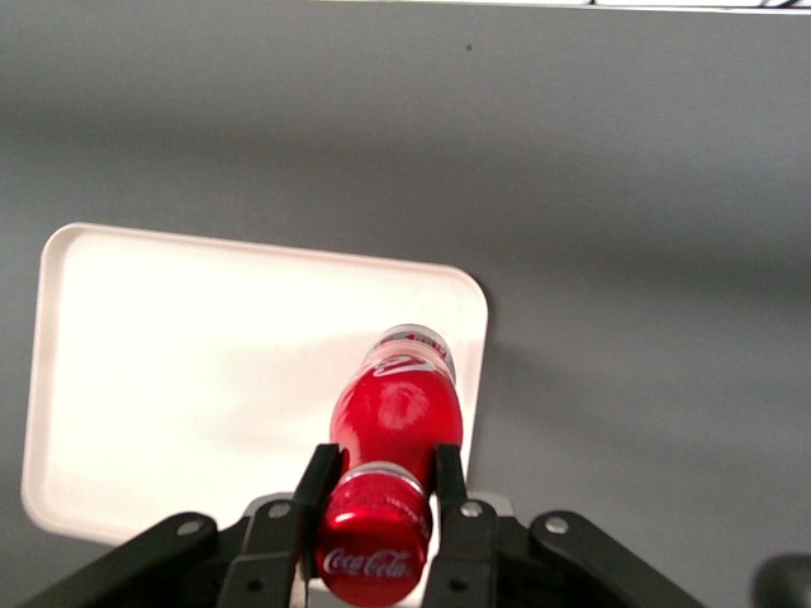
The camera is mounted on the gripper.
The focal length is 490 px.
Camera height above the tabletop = 0.355 meters.
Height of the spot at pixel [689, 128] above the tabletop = 0.000 meters.
